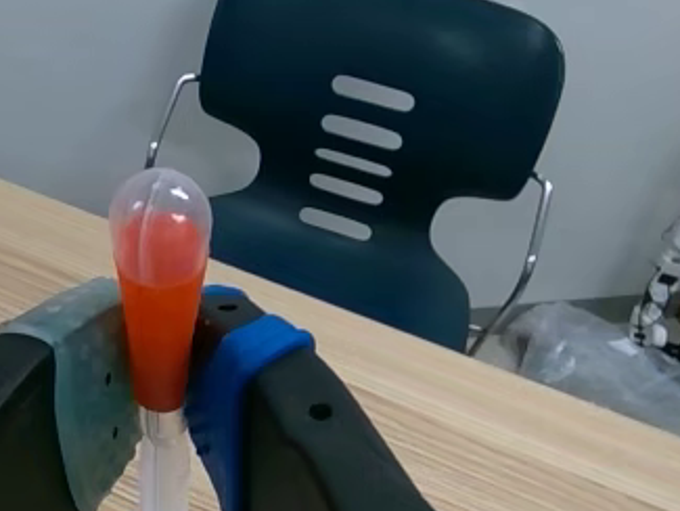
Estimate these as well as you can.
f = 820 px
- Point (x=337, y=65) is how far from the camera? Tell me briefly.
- The camera's distance to point (x=337, y=65) comes out to 106 cm.
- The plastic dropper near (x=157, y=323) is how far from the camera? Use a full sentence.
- The camera's distance to the plastic dropper near (x=157, y=323) comes out to 10 cm.
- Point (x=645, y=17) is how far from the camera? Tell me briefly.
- The camera's distance to point (x=645, y=17) comes out to 137 cm.
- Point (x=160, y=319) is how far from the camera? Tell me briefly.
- The camera's distance to point (x=160, y=319) comes out to 10 cm.
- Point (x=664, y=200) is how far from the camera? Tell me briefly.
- The camera's distance to point (x=664, y=200) comes out to 167 cm.
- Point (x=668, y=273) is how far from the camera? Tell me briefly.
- The camera's distance to point (x=668, y=273) comes out to 173 cm.
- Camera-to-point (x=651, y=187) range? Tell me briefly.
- The camera is separated from point (x=651, y=187) by 164 cm.
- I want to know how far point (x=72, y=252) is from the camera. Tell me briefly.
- Point (x=72, y=252) lies at roughly 55 cm from the camera.
